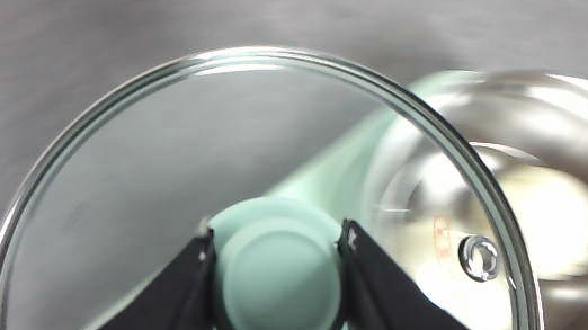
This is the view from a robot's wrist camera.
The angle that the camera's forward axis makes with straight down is 13 degrees.
